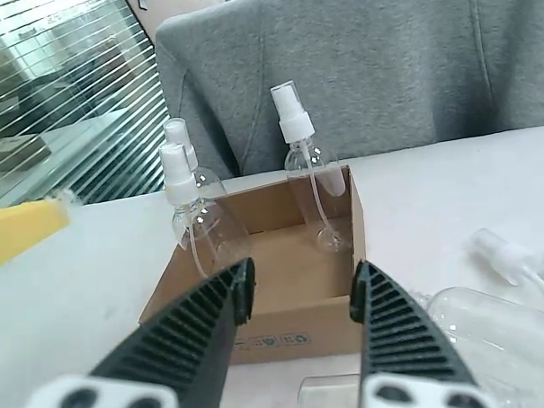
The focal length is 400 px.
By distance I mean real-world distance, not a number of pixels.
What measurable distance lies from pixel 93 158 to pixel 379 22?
832 millimetres

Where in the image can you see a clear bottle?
(486,330)

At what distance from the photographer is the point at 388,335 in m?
0.095

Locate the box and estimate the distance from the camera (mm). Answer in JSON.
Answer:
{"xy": [280, 286], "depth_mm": 365}

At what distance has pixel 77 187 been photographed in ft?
3.151

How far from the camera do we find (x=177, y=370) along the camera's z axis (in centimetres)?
8.5

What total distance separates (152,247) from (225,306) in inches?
16.43

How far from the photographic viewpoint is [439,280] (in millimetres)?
316

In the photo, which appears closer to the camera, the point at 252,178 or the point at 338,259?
the point at 338,259

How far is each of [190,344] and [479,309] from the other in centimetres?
24.1

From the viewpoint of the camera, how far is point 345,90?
459 mm

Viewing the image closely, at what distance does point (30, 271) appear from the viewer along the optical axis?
55.9cm

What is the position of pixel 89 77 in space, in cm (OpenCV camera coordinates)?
(-49.5, -34.3, 111.5)

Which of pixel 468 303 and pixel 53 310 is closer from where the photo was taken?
pixel 468 303

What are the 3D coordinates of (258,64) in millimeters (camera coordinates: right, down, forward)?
(-15, -160, 466)

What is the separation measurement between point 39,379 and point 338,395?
0.960ft

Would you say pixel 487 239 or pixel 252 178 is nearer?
pixel 487 239

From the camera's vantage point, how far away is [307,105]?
1.578ft

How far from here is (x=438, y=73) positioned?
43.7 centimetres
